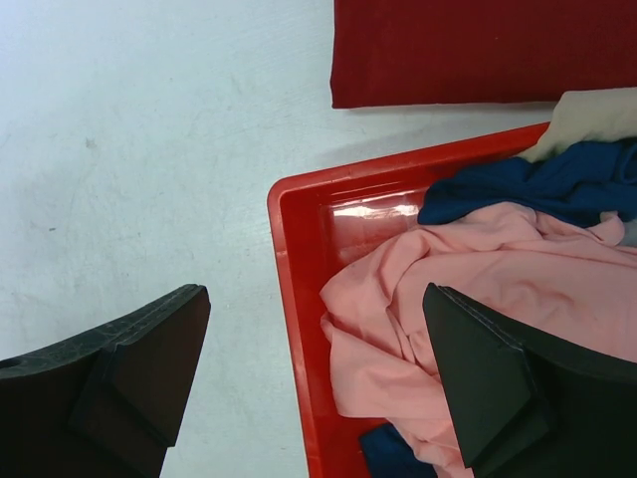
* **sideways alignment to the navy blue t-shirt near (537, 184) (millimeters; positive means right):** 149
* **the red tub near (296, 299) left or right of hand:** left
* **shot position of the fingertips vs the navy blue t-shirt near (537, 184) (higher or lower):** lower
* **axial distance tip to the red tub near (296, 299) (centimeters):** 8.9
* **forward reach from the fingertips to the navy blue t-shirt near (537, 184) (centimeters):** 11.0
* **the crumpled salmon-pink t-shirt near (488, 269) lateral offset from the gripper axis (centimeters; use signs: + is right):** 12.2
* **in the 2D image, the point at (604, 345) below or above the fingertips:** below
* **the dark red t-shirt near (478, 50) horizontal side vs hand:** right
